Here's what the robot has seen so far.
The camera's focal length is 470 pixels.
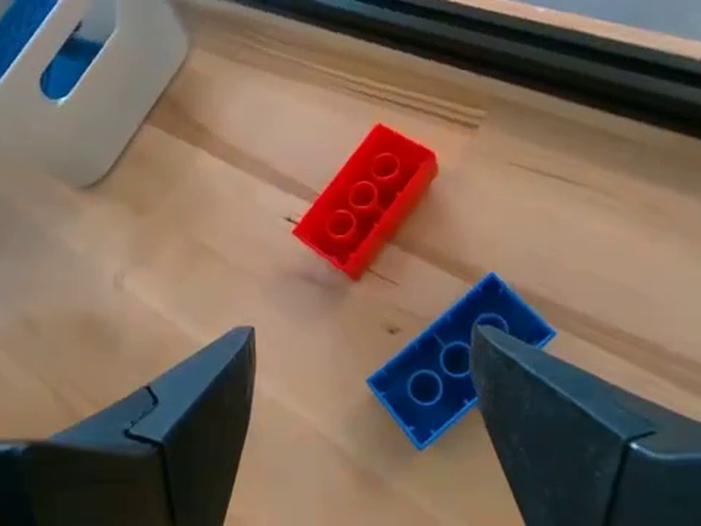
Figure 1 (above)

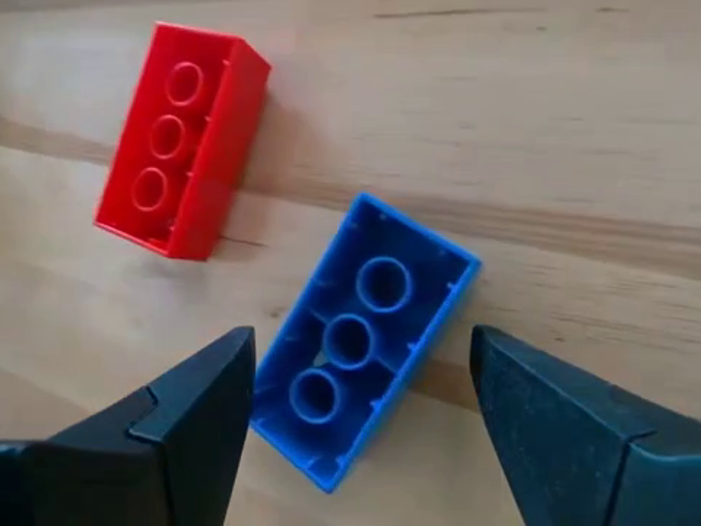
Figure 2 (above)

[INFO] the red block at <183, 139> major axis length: 6.3 cm
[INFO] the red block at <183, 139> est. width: 3.7 cm
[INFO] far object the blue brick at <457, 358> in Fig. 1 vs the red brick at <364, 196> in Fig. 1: the red brick
